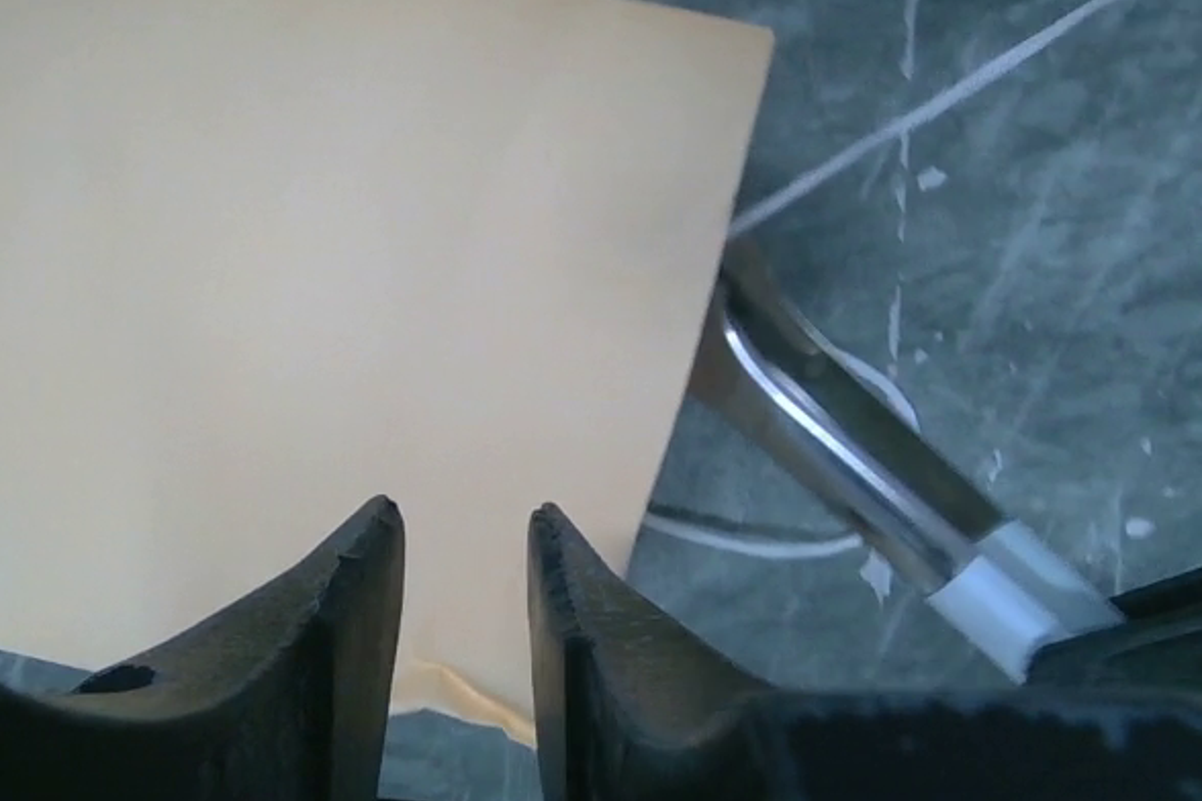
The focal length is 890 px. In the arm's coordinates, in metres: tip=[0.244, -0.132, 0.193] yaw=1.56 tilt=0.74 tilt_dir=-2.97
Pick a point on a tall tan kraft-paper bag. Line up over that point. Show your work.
Tall tan kraft-paper bag: pixel (240, 215)
Where the gripper would land: (530, 421)
Gap right in the image ~ -0.078 m
Gap up in the image ~ 0.052 m
Image right, in the arm's axes = (cos(yaw), sin(yaw)) = (cos(1.56), sin(1.56)) = (0.011, 1.000)
Image up, in the arm's axes = (-sin(yaw), cos(yaw)) = (-1.000, 0.011)
Move = gap right * image right + gap up * image up = -0.078 * (0.011, 1.000) + 0.052 * (-1.000, 0.011) = (-0.053, -0.077) m
Goal = tip + move = (0.244, -0.132) + (-0.053, -0.077) = (0.191, -0.209) m
Length of the move = sqrt((-0.053)**2 + (-0.077)**2) = 0.093 m
Lined up to begin with (within 0.02 m)? 0.093 >= 0.02, so no
